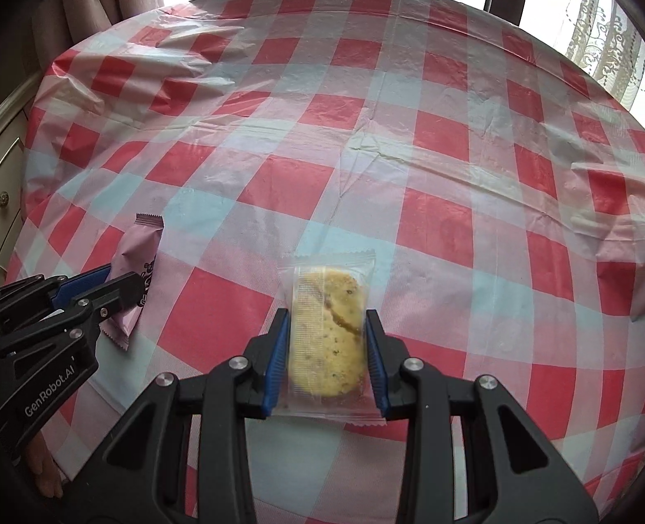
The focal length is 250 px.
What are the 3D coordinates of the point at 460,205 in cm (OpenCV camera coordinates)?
(10.4, -4.2, 16.8)

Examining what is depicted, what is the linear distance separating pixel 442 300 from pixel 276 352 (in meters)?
0.097

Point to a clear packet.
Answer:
(328, 325)

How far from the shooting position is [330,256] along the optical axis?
0.139 metres

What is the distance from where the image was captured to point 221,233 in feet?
0.508

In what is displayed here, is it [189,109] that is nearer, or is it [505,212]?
[505,212]

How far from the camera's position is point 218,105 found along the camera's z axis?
0.243 meters

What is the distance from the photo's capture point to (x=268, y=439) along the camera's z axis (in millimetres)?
99

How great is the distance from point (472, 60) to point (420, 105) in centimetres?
12.5

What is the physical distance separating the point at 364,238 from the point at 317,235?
1.13 inches

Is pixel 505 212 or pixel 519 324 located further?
pixel 505 212

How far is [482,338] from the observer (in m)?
0.121

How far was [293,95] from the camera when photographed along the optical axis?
23.7cm

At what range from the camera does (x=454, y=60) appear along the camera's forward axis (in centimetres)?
20.4

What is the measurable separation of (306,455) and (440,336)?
0.306 ft

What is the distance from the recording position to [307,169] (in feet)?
0.601

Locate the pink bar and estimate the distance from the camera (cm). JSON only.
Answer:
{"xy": [136, 259], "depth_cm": 12.5}

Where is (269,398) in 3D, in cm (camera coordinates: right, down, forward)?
(-1.7, 4.4, 7.2)

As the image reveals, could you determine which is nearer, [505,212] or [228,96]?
[505,212]
